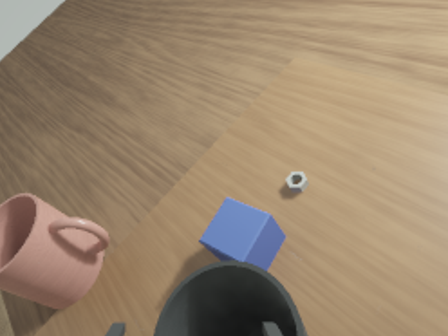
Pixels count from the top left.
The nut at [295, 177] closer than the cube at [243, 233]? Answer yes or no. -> No
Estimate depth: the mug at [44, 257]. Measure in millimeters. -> 298 millimeters
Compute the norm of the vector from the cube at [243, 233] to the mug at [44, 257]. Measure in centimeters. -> 17.9 centimeters
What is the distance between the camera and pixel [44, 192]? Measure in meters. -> 0.479 meters
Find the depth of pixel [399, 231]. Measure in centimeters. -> 25.9 centimeters
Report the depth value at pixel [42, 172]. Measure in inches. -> 20.1 inches
